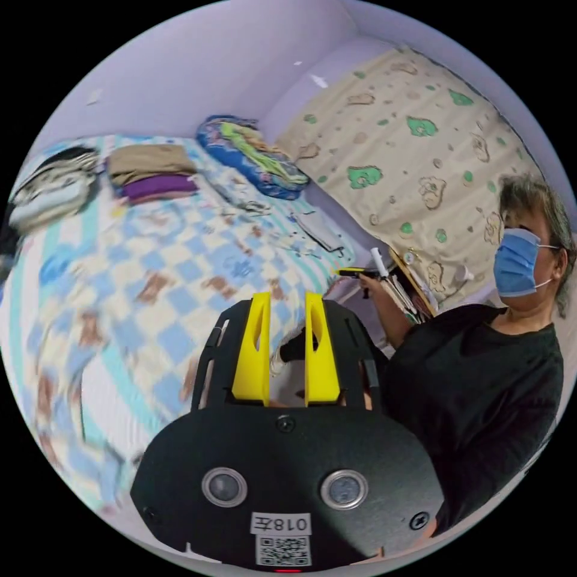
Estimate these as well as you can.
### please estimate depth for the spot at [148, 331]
about 285 mm

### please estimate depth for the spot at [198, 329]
about 370 mm

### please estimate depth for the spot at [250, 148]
about 1012 mm

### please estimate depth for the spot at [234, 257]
about 589 mm

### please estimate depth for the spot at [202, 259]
about 494 mm

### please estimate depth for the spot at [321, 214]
about 1485 mm

